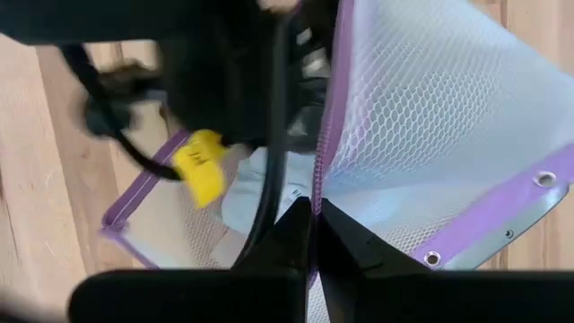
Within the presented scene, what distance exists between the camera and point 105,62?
0.238 meters

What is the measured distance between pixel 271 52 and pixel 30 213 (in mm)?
277

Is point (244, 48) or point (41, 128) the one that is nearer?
point (244, 48)

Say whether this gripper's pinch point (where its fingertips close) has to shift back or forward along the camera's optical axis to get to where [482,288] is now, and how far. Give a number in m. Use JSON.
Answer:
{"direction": "back", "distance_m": 0.075}

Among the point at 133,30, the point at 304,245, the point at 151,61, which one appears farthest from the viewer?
the point at 151,61

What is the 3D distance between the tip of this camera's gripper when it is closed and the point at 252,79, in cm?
5.5

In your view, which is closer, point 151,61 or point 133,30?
point 133,30

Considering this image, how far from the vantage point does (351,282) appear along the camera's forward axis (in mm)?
63

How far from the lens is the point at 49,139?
0.245 m

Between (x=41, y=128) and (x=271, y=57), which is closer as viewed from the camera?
(x=271, y=57)

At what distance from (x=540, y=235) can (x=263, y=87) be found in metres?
0.319

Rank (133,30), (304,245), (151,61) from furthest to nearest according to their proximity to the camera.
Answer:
(151,61)
(133,30)
(304,245)

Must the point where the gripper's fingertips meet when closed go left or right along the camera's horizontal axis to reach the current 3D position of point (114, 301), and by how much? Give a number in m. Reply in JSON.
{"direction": "left", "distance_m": 0.031}

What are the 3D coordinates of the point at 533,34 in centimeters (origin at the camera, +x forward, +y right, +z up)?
(25.0, 21.6, 11.1)

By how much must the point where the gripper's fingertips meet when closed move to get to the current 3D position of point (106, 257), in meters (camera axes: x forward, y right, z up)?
(0.150, -0.173, -0.068)

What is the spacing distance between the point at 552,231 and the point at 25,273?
0.493 meters

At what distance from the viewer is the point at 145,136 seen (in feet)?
0.813

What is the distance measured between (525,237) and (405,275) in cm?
32.0

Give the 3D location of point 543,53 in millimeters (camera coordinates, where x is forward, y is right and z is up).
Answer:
(252, 226, 95)

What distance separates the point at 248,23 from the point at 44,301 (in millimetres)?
314

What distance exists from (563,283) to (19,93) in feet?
1.099

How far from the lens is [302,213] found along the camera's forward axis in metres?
0.086

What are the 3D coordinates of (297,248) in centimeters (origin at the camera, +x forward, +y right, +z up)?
(6.6, 0.3, -2.0)

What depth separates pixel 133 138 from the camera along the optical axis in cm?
24.7

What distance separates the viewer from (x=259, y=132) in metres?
0.114

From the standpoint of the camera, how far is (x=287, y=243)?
68 millimetres

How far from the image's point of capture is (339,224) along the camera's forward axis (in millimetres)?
79
